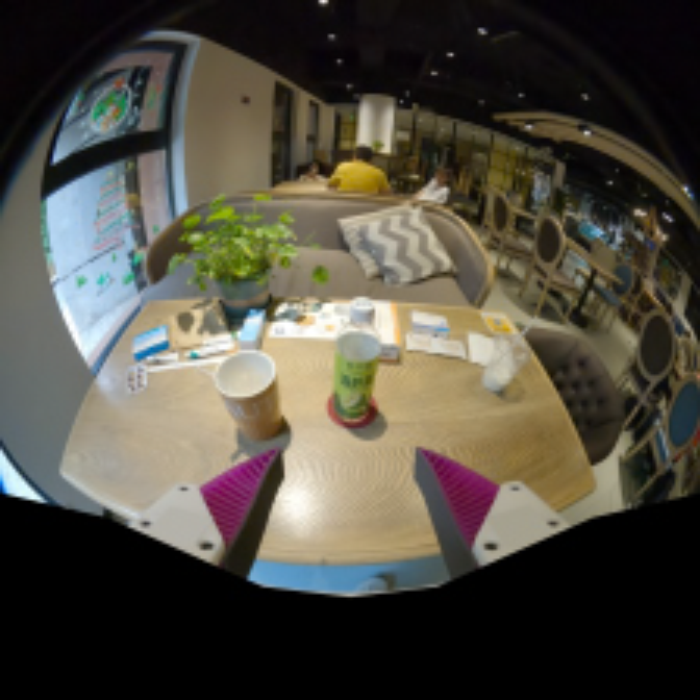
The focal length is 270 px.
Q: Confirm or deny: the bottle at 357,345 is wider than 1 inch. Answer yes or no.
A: yes
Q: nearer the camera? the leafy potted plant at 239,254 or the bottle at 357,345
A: bottle
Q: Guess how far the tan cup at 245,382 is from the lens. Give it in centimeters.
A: 39.9
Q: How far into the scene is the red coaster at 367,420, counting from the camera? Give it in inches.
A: 18.2
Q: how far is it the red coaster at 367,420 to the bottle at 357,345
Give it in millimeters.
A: 174
